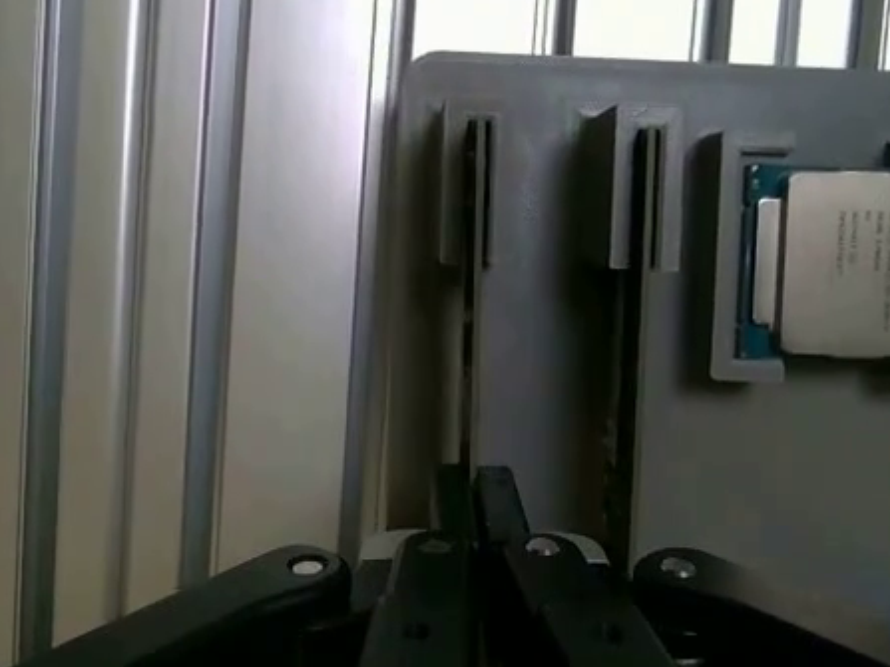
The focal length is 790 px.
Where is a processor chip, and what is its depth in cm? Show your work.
Position in the image: (863, 231)
Edges: (857, 358), (867, 171)
Apparent size = √((867 − 857)² + (358 − 171)²) = 187 px
Real size ≈ 4.3 cm
Distance from the camera = focal length × real size ÷ apparent size = 790 × 4.3 ÷ 187 = 18.2 cm
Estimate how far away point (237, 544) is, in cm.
19.9
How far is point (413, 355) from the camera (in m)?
0.195
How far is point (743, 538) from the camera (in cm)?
19.4
